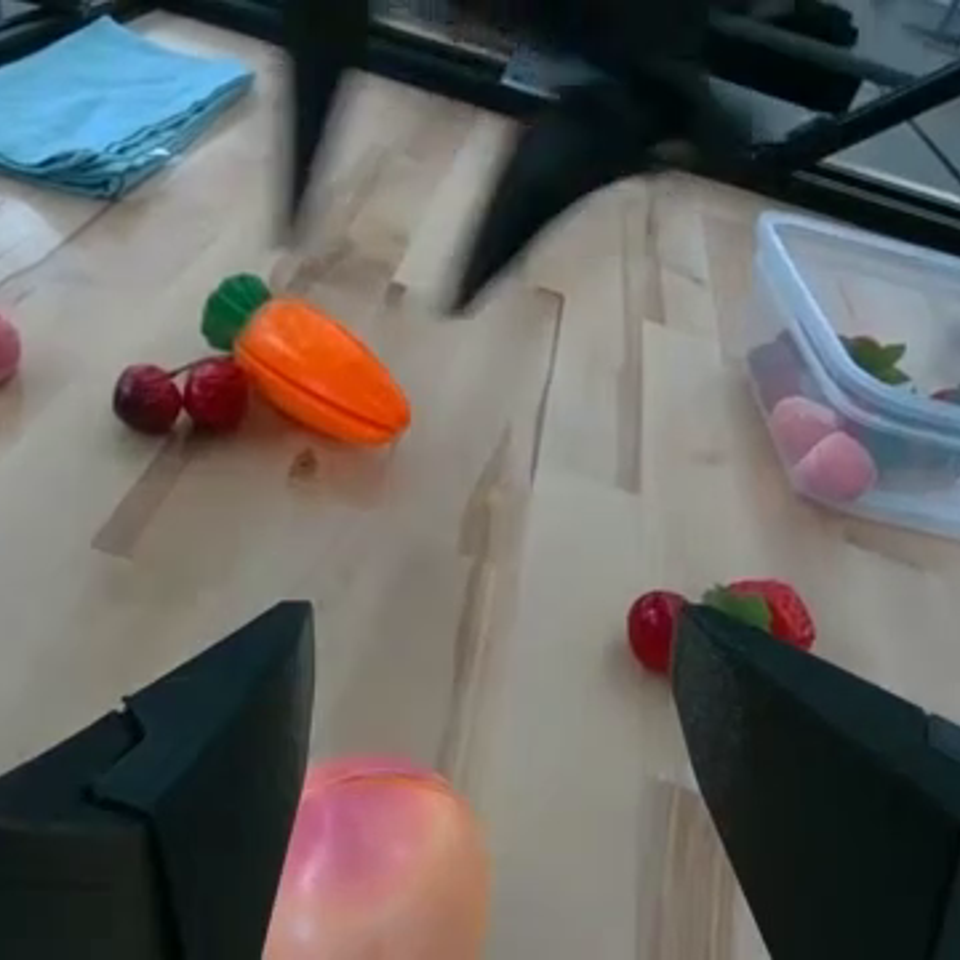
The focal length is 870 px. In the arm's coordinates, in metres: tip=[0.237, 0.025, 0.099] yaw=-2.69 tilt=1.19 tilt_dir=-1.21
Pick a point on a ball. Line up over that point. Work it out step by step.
Ball: at (377, 854)
Going straight down, the gripper lands at: (360, 944)
Offset right in the picture ≈ 0.002 m
Offset up in the picture ≈ 0.017 m
Picture right, in the arm's axes = (cos(yaw), sin(yaw)) = (cos(-2.69), sin(-2.69)) = (-0.900, -0.436)
Picture up, in the arm's axes = (-sin(yaw), cos(yaw)) = (0.436, -0.900)
Move = offset right * picture right + offset up * picture up = 0.002 * (-0.900, -0.436) + 0.017 * (0.436, -0.900) = (0.006, -0.016) m
Target = tip + move = (0.237, 0.025) + (0.006, -0.016) = (0.243, 0.009) m
Distance to move = sqrt(0.006^2 + (-0.016)^2) = 0.017 m
Lined up before moving (within 0.02 m)? 0.017 < 0.02, so yes
